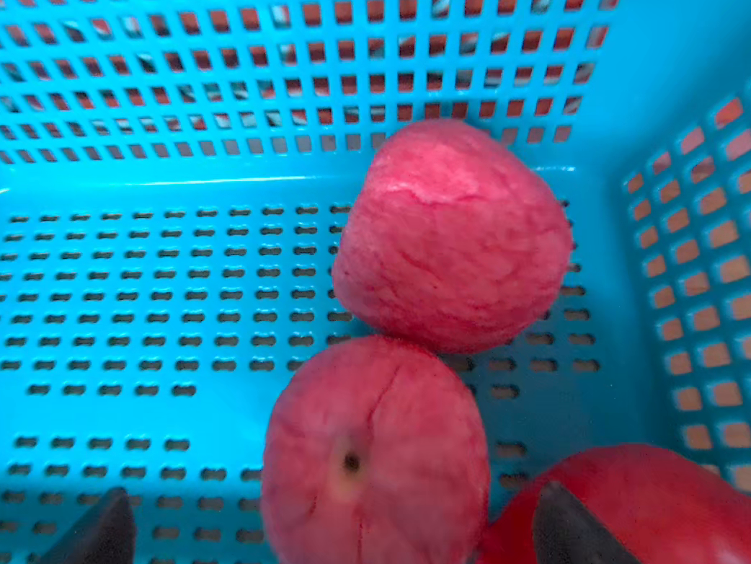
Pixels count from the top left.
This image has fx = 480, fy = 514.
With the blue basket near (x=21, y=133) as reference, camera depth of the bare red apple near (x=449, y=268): closer.
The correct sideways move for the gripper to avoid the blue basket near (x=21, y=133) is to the right.
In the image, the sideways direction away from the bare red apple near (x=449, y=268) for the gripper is left.
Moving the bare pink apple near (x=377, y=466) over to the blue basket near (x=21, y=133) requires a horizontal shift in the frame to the left.
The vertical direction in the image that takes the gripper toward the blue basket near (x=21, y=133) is up.
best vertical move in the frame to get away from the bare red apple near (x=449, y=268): down
